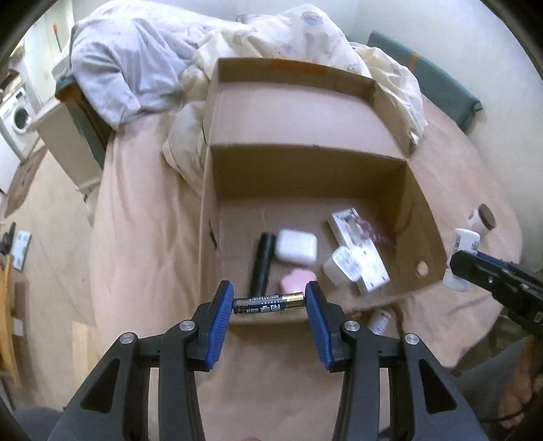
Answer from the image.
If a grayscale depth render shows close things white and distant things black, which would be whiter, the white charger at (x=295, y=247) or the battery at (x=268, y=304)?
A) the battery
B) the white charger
A)

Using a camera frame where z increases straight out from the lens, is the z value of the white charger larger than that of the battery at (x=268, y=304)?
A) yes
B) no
A)

